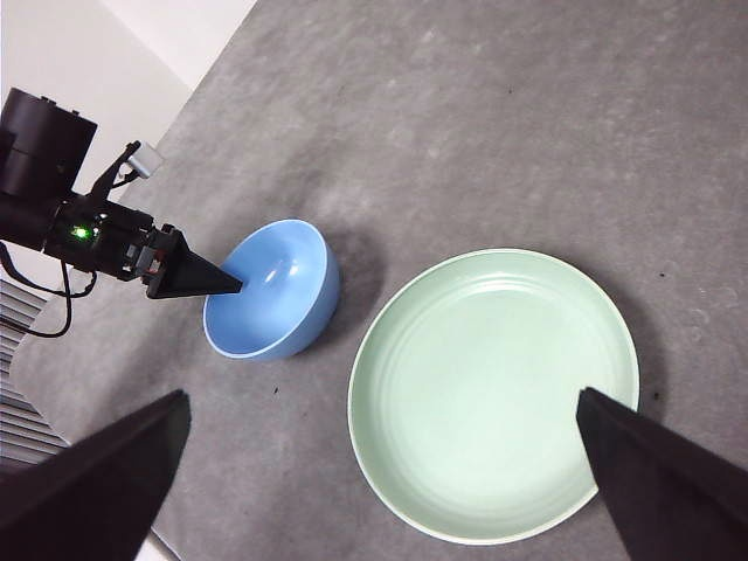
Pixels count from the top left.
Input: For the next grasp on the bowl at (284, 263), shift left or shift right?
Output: left
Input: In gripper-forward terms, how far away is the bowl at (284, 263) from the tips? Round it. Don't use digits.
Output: thirty-eight centimetres
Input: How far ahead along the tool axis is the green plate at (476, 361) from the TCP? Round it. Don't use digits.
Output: twenty-three centimetres
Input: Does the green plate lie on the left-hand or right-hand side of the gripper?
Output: right
